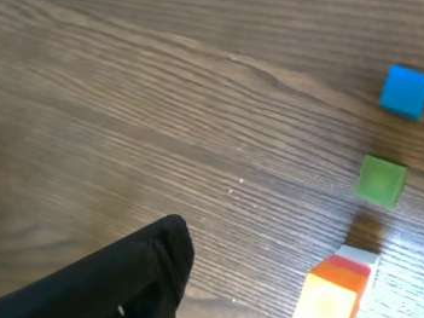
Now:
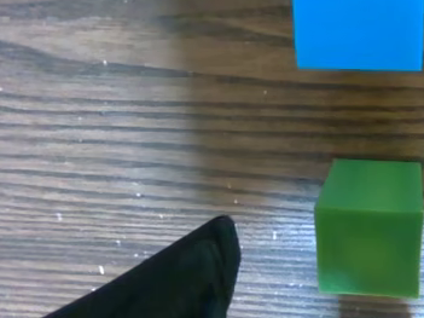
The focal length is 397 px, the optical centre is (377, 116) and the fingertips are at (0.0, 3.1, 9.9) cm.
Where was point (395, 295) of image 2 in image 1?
[383, 205]
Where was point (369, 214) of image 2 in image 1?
[383, 164]
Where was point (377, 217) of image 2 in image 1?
[386, 165]
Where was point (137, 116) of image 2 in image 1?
[298, 114]
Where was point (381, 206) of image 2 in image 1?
[389, 165]
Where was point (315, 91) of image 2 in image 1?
[375, 125]
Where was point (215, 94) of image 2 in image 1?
[335, 115]
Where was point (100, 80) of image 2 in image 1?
[293, 96]
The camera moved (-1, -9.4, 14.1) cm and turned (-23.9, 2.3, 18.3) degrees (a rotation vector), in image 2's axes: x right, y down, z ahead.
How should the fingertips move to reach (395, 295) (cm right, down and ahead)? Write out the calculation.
Same point in image 1: (383, 205)
Lens distortion: small
With the camera's turn undone = (383, 205) rotated by (23.9, -2.3, -18.3) degrees = (368, 36)
Shift in y = 36 - 295 = -259 px
Pixels from centre = 36 - 116 = -80 px
Depth = (focal length * move down - pixels from centre * move ahead) / shift = (397 * (-9.4) - (-80) * 14.1) / (-259) = (-3731.8 - (-1128)) / (-259) = -2603.8 / (-259) = 10.1 cm
Right of the camera = (x - centre x) * depth / focal length = (395 - 377) * 10.1 / 397 = 0.5 cm
Down from the camera = (y - centre y) * depth / focal length = (295 - 116) * 10.1 / 397 = 4.6 cm
Offset = (right, down, depth) - fingertips = (0.5, 4.6, 10.1) - (0.0, 3.1, 9.9) = (0.5, 1.5, 0.2) cm
Would the fingertips close on that exact spot? maybe
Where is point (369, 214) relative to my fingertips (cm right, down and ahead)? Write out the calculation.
Same point in image 1: (383, 164)
Lens distortion: small
With the camera's turn undone = (383, 164) rotated by (23.9, -2.3, -18.3) degrees = (355, -4)
Shift in y = -4 - 214 = -218 px
Pixels from centre = -4 - 116 = -120 px
Depth = (focal length * move down - pixels from centre * move ahead) / shift = (397 * (-9.4) - (-120) * 14.1) / (-218) = (-3731.8 - (-1692)) / (-218) = -2039.8 / (-218) = 9.4 cm
Right of the camera = (x - centre x) * depth / focal length = (369 - 377) * 9.4 / 397 = -0.2 cm
Down from the camera = (y - centre y) * depth / focal length = (214 - 116) * 9.4 / 397 = 2.3 cm
Offset = (right, down, depth) - fingertips = (-0.2, 2.3, 9.4) - (0.0, 3.1, 9.9) = (-0.2, -0.8, -0.5) cm
Would the fingertips close on that exact spot? yes
